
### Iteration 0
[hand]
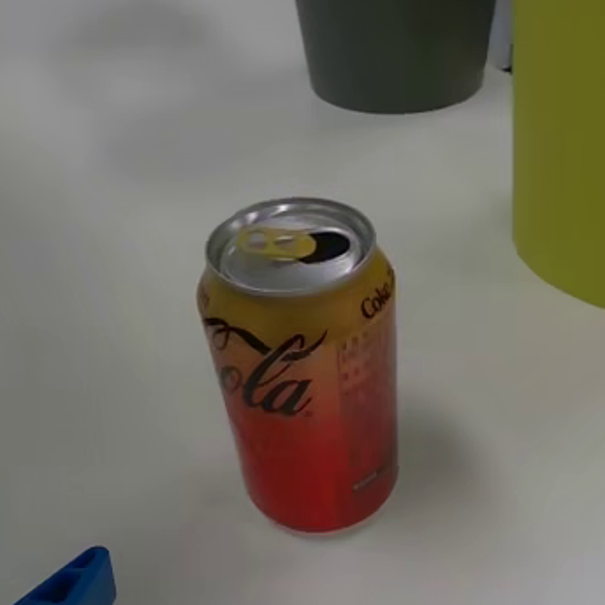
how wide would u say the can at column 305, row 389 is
6.4 centimeters

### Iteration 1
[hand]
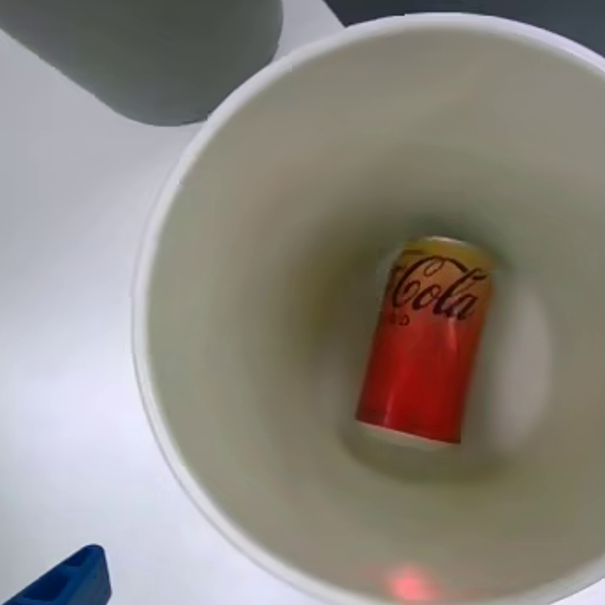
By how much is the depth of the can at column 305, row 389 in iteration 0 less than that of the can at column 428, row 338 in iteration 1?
17.0 centimeters
